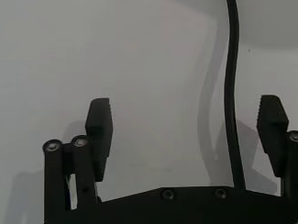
<question>How much is the distance from the point at <73, 74> to the point at <57, 149>? Give it in cm. Answer in a sentence.</question>
<answer>They're about 6.3 centimeters apart.</answer>
<question>How much is the distance from the point at <188, 152> to the point at <24, 118>? Give it in cm. Answer in a sentence.</question>
<answer>They're about 8.9 centimeters apart.</answer>
<question>How much is the distance from the point at <199, 107> to the point at <6, 187>? Give it in cm. Answer in a sentence.</question>
<answer>They're about 10.7 centimeters apart.</answer>
